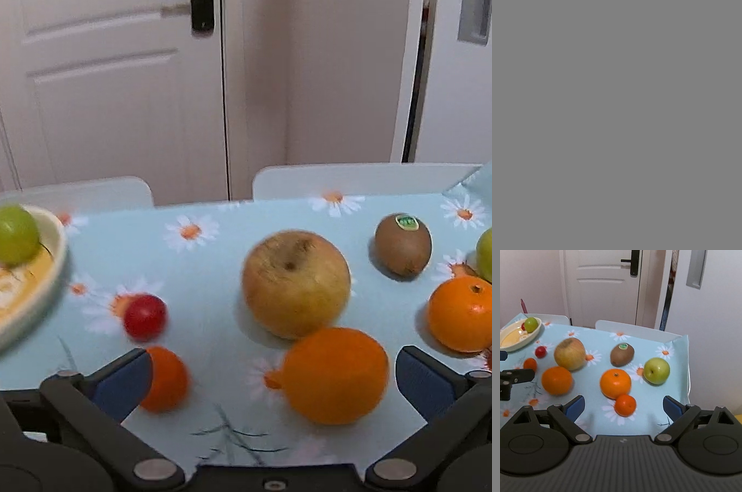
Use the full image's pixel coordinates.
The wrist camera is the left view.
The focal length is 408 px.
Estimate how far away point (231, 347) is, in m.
0.270
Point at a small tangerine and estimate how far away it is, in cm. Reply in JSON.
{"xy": [169, 379], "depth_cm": 21.8}
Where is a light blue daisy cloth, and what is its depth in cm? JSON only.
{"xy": [216, 232], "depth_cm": 37.1}
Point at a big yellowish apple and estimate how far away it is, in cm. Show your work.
Position in the image: (296, 284)
Endpoints: (245, 304), (345, 260)
Size in the image = sqrt((345 - 245)^2 + (304 - 260)^2) = 109 px
Physical size ≈ 6.9 cm
Depth = focal length * physical size / size in the image = 408 * 6.9 / 109 = 25.8 cm
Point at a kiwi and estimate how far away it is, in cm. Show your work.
Position in the image: (403, 244)
Endpoints: (374, 235), (430, 258)
Size in the image = sqrt((430 - 374)^2 + (258 - 235)^2) = 61 px
Physical size ≈ 5.1 cm
Depth = focal length * physical size / size in the image = 408 * 5.1 / 61 = 34.1 cm
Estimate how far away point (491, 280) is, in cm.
30.9
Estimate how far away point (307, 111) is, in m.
0.929
